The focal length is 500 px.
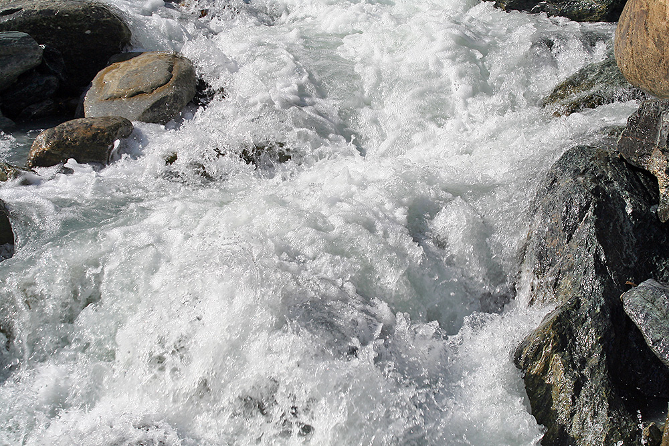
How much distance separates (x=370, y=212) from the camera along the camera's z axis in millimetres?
4004

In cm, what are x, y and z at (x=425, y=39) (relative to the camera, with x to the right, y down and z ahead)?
(122, -246, 673)

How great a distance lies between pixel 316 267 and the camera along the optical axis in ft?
11.8

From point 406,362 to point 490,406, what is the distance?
539 mm

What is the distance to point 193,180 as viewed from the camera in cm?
481

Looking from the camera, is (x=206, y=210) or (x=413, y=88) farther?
(x=413, y=88)

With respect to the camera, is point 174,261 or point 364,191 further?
point 364,191

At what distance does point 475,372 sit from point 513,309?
64 centimetres

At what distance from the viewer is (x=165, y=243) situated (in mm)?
3740

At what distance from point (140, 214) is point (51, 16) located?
352 cm

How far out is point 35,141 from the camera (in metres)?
4.90

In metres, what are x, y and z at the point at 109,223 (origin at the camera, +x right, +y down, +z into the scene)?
(-1.80, 0.00, 4.01)

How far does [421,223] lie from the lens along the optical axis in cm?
402

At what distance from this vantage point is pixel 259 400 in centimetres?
292

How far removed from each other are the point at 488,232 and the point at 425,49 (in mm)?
3622

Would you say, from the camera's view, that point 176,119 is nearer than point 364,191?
No

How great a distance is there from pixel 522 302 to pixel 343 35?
5.26m

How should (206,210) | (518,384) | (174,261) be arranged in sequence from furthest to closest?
1. (206,210)
2. (174,261)
3. (518,384)

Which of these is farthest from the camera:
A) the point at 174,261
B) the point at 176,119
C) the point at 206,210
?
the point at 176,119

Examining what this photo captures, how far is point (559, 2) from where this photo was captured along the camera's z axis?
7555 mm

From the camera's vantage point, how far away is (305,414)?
2.86 metres

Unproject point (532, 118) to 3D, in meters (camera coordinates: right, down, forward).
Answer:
(2.03, -1.07, 5.13)

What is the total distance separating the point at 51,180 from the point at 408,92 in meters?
3.96
